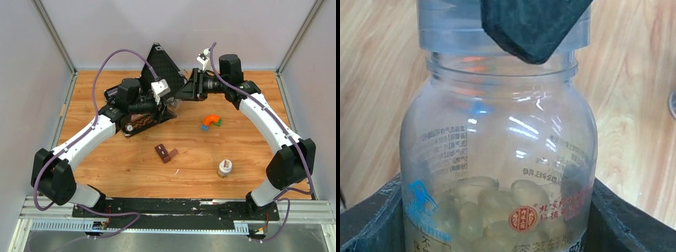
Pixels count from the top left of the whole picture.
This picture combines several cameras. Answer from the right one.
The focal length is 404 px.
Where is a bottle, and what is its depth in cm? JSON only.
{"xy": [499, 131], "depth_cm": 8.8}
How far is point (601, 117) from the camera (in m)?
0.416
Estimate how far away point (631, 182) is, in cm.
39.3
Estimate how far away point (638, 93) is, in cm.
43.0
